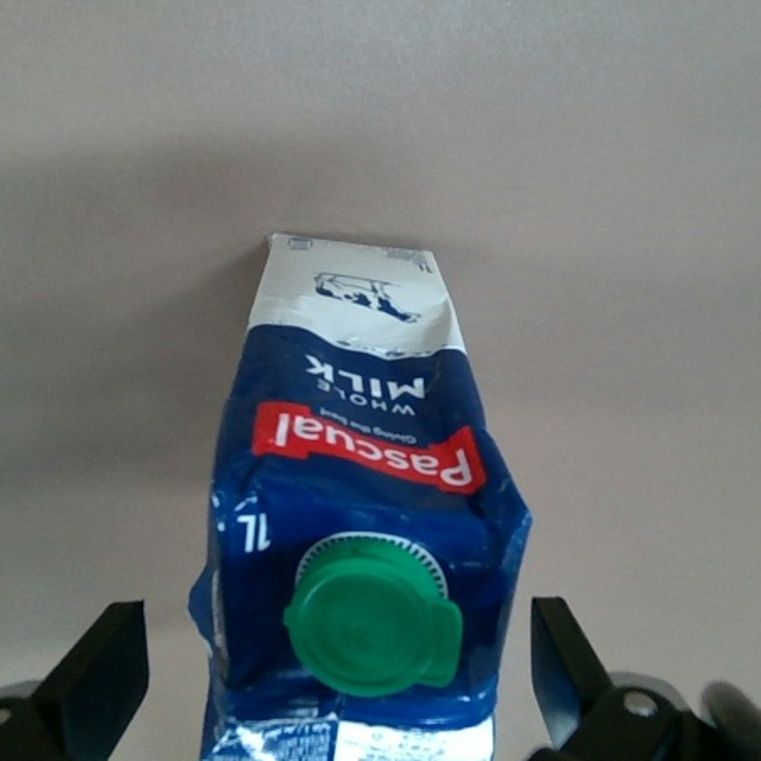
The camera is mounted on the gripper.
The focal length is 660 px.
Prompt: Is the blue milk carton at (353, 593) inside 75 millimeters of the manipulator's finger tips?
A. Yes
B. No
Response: A

